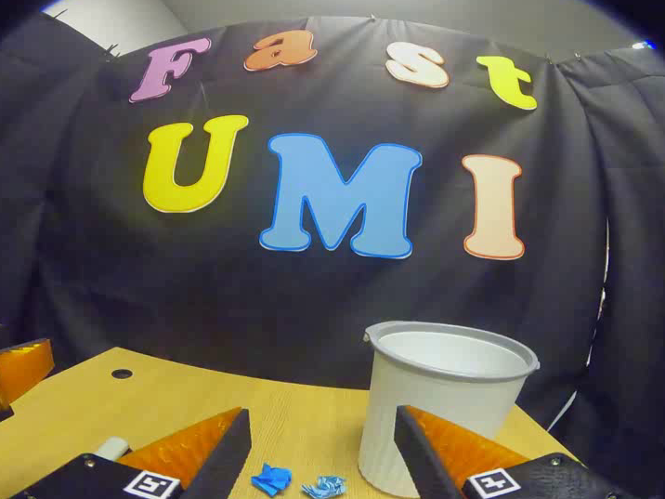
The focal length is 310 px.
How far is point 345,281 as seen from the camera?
60.0 centimetres

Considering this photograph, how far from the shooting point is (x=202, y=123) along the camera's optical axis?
0.607m

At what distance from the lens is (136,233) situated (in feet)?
1.988

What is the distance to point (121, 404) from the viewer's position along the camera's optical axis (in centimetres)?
37.2

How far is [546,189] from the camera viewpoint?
1.925 ft

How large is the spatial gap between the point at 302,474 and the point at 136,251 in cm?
63.7

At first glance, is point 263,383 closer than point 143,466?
No

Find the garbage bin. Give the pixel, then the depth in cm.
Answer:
(438,392), 23.8 cm

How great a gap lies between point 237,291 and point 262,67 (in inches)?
24.67

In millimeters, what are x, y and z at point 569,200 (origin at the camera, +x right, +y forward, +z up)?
(607, 577, 170)

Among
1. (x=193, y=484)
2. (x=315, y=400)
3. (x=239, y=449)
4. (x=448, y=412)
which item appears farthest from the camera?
(x=315, y=400)

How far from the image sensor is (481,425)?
0.744 ft

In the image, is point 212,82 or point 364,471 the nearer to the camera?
point 364,471

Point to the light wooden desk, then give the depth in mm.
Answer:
(136,400), 403 mm

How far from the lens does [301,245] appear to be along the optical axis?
60.1 cm

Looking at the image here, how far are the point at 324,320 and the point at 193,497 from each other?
553 mm

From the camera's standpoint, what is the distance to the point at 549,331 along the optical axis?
22.71 inches

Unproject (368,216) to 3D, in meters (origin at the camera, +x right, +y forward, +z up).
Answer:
(0.073, 0.601, 0.078)

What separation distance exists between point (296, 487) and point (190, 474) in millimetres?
337
